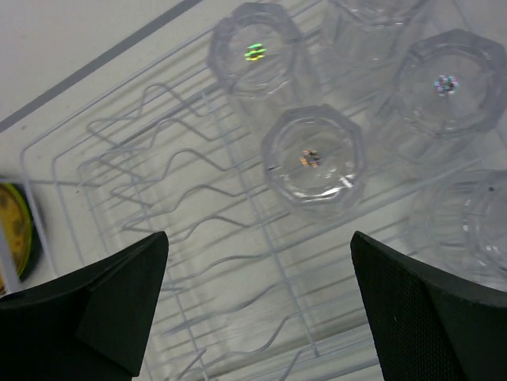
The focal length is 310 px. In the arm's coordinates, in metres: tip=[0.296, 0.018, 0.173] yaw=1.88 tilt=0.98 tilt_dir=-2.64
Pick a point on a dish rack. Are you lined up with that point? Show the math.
Dish rack: pixel (259, 302)
Going straight down, the gripper lands at: (303, 225)
Error right in the picture ≈ -0.045 m
Error up in the picture ≈ -0.076 m
Picture right, in the arm's axes = (cos(yaw), sin(yaw)) = (cos(1.88), sin(1.88)) = (-0.304, 0.953)
Picture up, in the arm's axes = (-sin(yaw), cos(yaw)) = (-0.953, -0.304)
Move = error right × picture right + error up × picture up = -0.045 × (-0.304, 0.953) + (-0.076) × (-0.953, -0.304) = (0.086, -0.020) m
Target = tip + move = (0.296, 0.018) + (0.086, -0.020) = (0.382, -0.002) m
Length of the move = √(0.086² + (-0.020)²) = 0.088 m
Lined up (within 0.02 m)? 0.088 ≥ 0.02, so no
